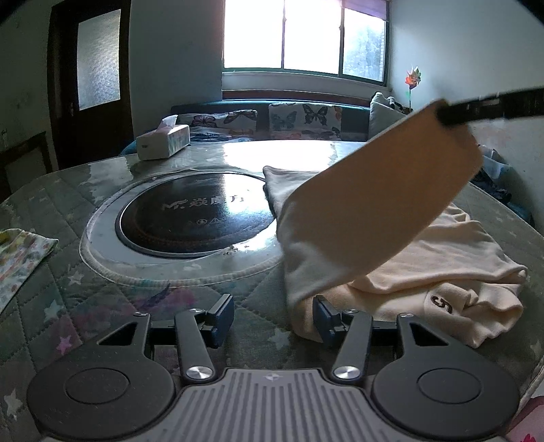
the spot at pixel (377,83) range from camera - 2.58 m
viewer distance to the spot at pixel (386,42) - 2.27 m
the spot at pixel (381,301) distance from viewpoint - 0.17 m
